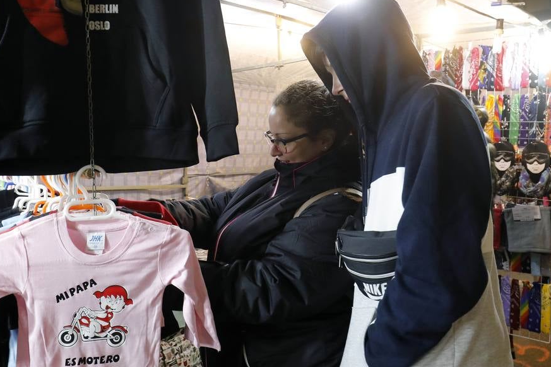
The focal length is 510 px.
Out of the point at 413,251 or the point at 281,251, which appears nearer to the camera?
the point at 413,251

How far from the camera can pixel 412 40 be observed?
1.33m

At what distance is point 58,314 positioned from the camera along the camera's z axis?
3.45 ft

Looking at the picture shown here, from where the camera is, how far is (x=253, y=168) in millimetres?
5218

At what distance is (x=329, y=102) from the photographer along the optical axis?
5.29ft

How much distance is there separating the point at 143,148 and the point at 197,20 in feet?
1.13

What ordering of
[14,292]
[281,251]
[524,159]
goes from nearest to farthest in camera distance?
[14,292]
[281,251]
[524,159]

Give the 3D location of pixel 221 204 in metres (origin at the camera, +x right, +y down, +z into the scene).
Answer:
(-0.20, 0.08, 1.84)

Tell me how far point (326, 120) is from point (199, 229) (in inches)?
22.0

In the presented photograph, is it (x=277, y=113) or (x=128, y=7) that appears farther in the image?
(x=277, y=113)

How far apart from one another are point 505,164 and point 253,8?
222 centimetres

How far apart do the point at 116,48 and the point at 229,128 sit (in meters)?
0.30

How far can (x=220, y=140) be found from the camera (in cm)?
114

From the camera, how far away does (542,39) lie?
12.2ft

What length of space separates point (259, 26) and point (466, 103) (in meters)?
3.16

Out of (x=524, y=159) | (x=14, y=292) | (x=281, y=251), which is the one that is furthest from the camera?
(x=524, y=159)

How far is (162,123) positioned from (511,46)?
348 cm

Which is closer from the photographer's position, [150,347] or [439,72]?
[150,347]

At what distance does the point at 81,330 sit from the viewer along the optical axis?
1.07 meters

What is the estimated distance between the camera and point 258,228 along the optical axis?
148 centimetres

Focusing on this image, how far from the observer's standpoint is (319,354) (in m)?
1.46

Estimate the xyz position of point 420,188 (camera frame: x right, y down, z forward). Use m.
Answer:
(0.31, 0.01, 1.13)

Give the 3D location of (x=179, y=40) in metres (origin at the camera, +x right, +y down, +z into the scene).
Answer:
(-0.22, -0.33, 1.15)
